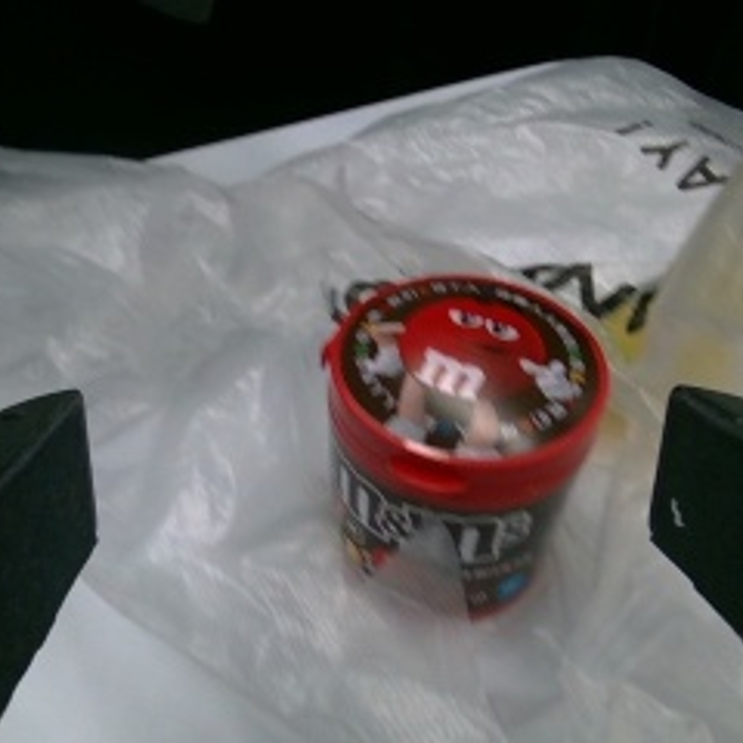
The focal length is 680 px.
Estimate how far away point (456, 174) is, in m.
0.269
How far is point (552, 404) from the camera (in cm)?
14.7
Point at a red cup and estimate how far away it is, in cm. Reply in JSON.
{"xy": [465, 363], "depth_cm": 15.4}
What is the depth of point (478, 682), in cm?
17.4
